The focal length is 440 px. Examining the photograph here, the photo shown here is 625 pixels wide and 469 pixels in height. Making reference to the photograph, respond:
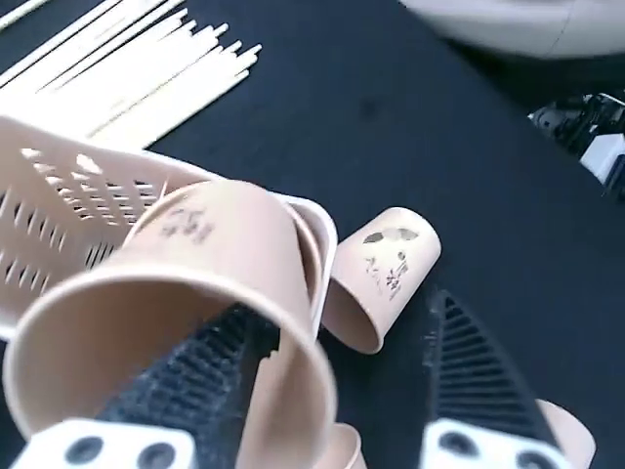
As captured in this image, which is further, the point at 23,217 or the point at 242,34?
the point at 242,34

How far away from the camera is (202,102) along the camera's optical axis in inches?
13.51

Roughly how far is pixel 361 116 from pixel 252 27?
0.116m

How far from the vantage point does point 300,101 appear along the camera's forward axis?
0.362m

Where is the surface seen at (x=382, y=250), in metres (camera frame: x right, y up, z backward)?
(0.051, -0.015, -0.299)

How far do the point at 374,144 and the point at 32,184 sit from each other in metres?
0.248

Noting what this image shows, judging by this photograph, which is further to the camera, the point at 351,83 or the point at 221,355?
the point at 351,83

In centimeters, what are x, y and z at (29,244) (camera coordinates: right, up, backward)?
(-14.0, -0.8, -22.5)

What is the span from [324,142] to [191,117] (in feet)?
0.344

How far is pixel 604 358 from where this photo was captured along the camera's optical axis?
367mm

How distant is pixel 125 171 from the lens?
0.617ft

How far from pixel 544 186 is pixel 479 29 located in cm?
14.7

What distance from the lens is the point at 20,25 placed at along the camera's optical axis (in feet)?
1.075

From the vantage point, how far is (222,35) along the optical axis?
361mm

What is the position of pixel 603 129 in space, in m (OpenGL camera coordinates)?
(0.805, 0.269, -1.208)

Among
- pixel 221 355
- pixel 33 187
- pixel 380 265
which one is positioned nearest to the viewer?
pixel 221 355

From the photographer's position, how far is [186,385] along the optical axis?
3.61 inches

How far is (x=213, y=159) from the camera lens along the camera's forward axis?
33.5 centimetres

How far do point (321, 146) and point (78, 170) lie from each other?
19.9 cm

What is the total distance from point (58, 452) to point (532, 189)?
400mm

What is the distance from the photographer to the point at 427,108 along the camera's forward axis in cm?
38.4

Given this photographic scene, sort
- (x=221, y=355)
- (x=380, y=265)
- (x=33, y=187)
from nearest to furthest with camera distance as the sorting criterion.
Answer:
(x=221, y=355), (x=33, y=187), (x=380, y=265)

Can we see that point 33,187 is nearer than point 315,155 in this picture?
Yes
